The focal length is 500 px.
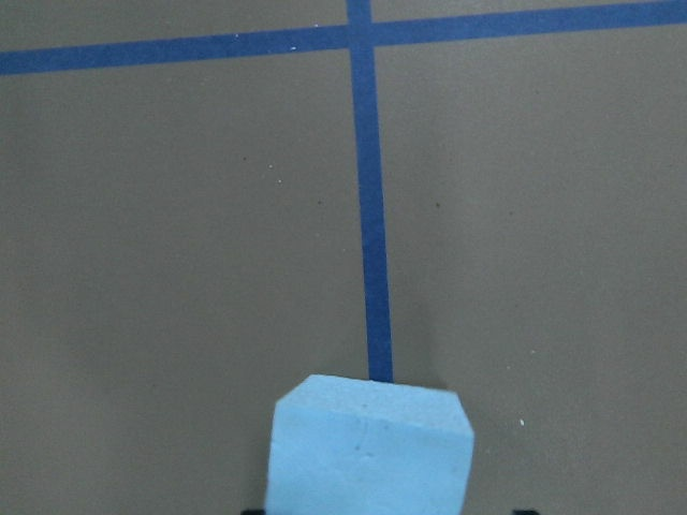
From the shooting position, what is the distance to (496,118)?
205mm

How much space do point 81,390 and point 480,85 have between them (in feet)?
0.693

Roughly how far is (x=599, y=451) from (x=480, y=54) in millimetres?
172

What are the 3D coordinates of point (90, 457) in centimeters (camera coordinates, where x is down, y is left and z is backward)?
(8.6, 10.7, -21.0)

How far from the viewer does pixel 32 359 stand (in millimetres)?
210

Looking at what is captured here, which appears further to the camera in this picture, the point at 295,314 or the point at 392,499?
the point at 295,314

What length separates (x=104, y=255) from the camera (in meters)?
0.209

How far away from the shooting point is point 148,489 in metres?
0.209

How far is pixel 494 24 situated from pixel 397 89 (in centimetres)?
4.8

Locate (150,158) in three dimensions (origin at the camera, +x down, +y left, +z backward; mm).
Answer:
(-41, 81, -209)

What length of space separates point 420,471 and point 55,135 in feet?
0.642

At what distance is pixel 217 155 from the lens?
0.684ft

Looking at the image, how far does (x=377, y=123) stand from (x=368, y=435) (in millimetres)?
125

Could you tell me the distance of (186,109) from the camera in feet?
0.685

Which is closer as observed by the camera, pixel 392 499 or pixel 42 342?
pixel 392 499

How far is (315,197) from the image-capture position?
0.680ft

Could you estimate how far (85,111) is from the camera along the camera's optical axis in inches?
8.26

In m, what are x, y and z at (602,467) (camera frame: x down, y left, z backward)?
(0.088, -0.107, -0.204)

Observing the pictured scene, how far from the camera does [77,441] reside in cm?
21.0

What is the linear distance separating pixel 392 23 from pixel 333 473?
0.174 m

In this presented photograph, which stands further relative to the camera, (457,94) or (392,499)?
(457,94)
